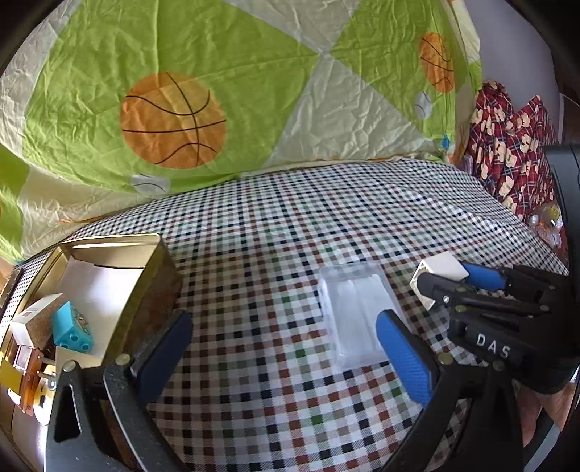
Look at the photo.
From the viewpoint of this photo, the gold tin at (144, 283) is 13.6 centimeters away.
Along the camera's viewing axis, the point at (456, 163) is 44.5 centimeters out.
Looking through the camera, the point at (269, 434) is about 9.8 centimeters away.
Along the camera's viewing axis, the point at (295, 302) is 17.6 centimeters out.
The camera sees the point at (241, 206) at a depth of 29.3 centimeters.
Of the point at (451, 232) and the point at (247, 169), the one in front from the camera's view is the point at (451, 232).
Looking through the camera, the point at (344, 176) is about 35.0 centimeters away.
